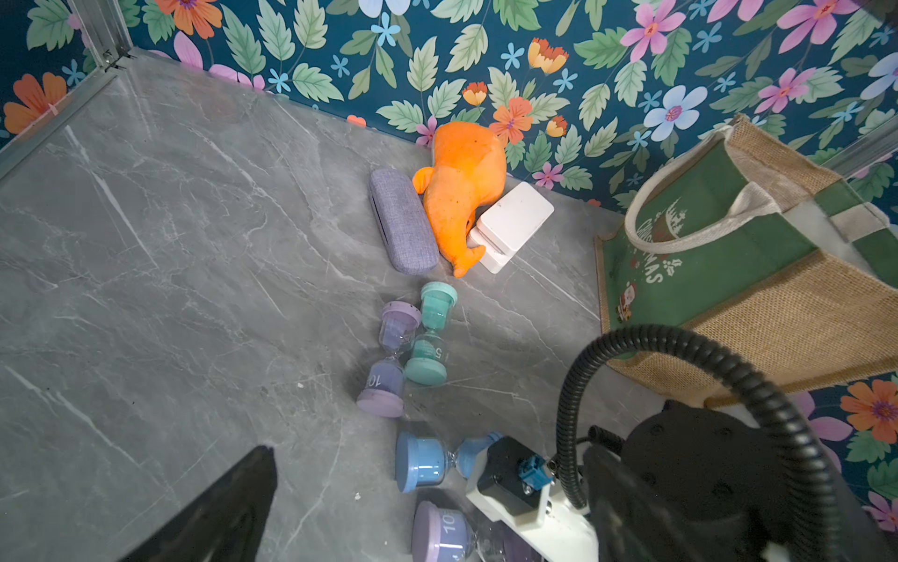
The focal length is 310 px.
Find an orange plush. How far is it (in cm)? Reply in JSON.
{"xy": [463, 184], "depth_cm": 41.9}
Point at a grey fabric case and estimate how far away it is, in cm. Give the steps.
Position in the image: (407, 232)
Edges: (380, 228), (424, 212)
Apparent span = sqrt((424 - 380)^2 + (228 - 212)^2) = 47 px
Physical span ≈ 6.0 cm
Depth = focal length * physical span / apparent span = 310 * 6.0 / 47 = 39.6 cm
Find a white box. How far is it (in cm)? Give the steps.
Position in the image: (519, 213)
Edges: (498, 201), (532, 234)
Apparent span = sqrt((532 - 498)^2 + (234 - 201)^2) = 47 px
Physical span ≈ 6.5 cm
Depth = focal length * physical span / apparent span = 310 * 6.5 / 47 = 42.9 cm
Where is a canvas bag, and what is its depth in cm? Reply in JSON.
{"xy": [749, 252], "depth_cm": 30.4}
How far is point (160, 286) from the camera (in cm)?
29.6
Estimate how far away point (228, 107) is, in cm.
43.4
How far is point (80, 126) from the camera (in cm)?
34.9
